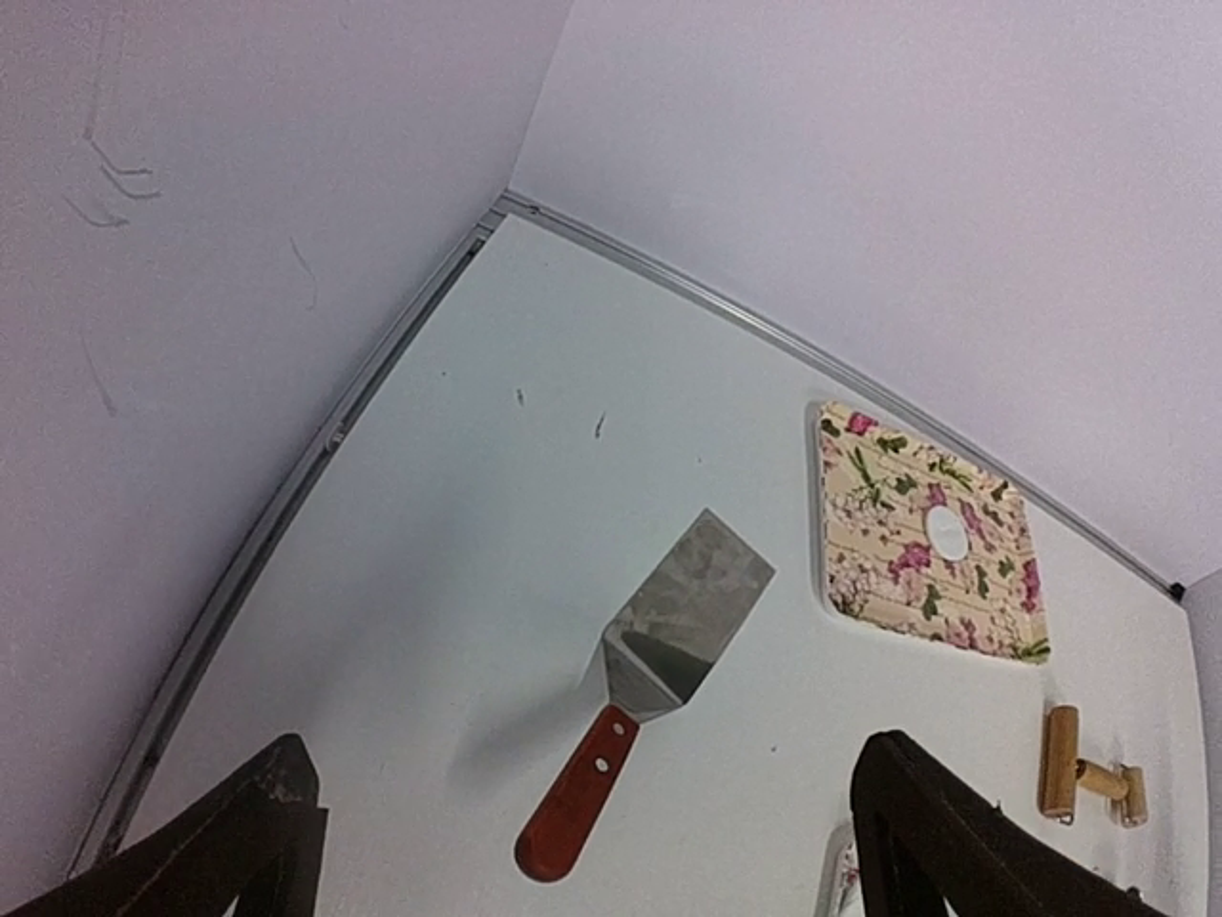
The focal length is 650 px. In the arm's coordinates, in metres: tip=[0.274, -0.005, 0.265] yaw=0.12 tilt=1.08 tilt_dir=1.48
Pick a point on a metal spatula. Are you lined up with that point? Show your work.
Metal spatula: at (663, 640)
Spot straight below the gripper: (412, 810)
Gap right in the picture: about 0.149 m
Gap up in the picture: about 0.117 m
Picture right, in the arm's axes = (cos(yaw), sin(yaw)) = (cos(0.12), sin(0.12)) = (0.993, 0.120)
Picture up, in the arm's axes = (-sin(yaw), cos(yaw)) = (-0.120, 0.993)
Move = gap right * picture right + gap up * picture up = 0.149 * (0.993, 0.120) + 0.117 * (-0.120, 0.993) = (0.134, 0.134) m
Target = tip + move = (0.274, -0.005) + (0.134, 0.134) = (0.408, 0.129) m
Distance to move = sqrt(0.134^2 + 0.134^2) = 0.190 m
Lined up (within 0.02 m)? 0.190 >= 0.02, so no
